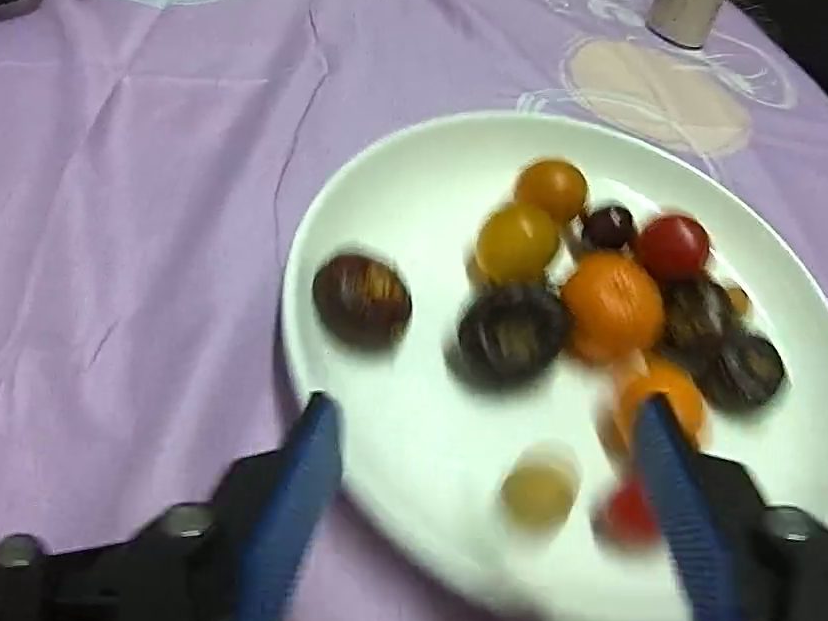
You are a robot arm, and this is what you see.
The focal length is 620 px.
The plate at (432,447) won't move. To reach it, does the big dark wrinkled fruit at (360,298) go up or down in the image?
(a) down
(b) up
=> a
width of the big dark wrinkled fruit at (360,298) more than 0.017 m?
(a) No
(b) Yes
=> b
